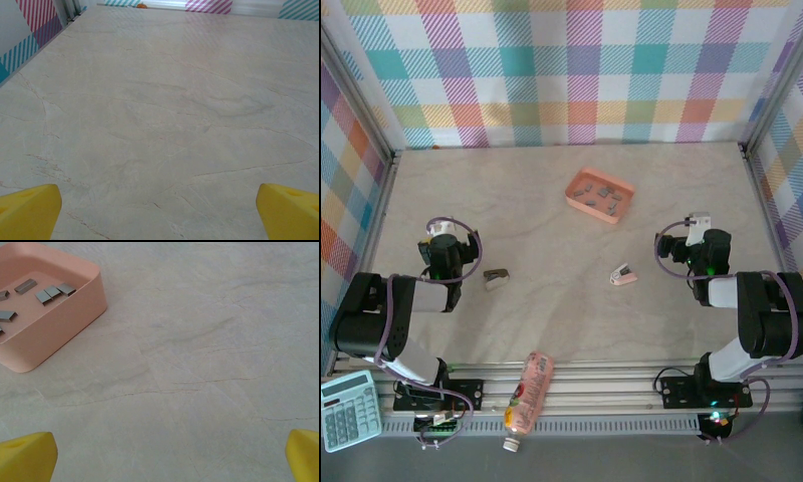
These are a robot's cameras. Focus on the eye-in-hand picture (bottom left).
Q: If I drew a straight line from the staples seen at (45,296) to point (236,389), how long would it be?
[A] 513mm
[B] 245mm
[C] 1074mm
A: B
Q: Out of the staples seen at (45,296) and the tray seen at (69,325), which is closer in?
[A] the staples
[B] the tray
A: B
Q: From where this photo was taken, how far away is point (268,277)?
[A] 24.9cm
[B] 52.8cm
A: A
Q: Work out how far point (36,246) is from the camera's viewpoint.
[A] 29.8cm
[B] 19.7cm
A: A
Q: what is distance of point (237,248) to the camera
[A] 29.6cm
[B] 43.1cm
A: A
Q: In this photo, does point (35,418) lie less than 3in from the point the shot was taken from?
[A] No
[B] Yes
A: A
